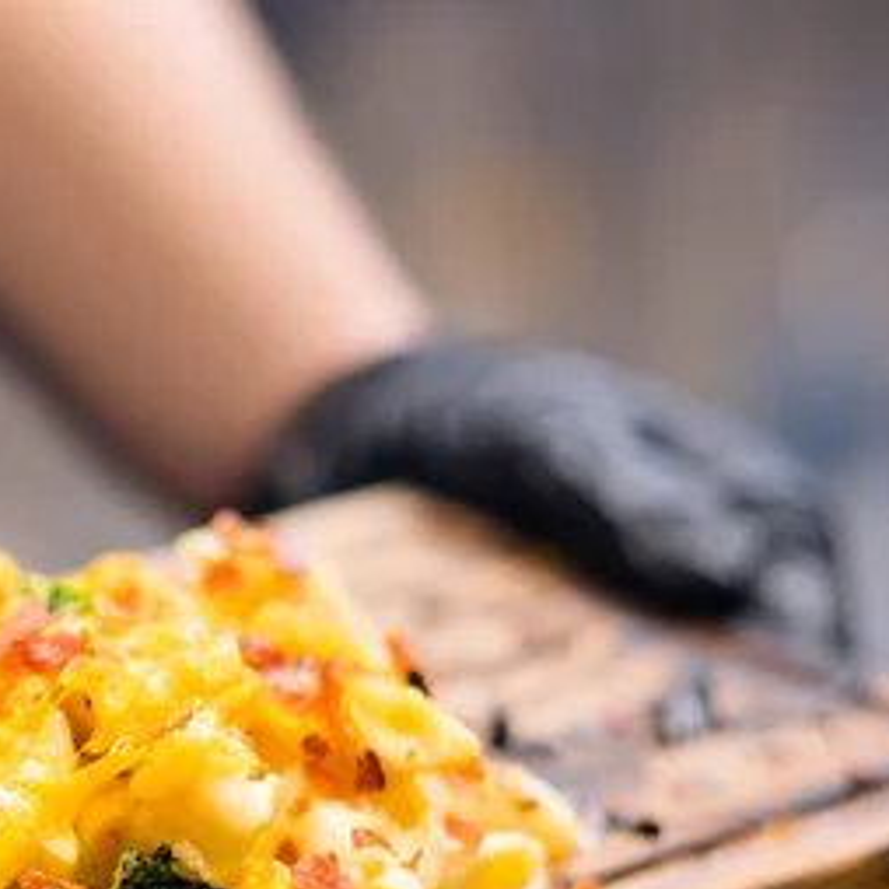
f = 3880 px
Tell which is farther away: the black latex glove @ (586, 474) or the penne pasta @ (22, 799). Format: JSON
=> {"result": "black latex glove"}
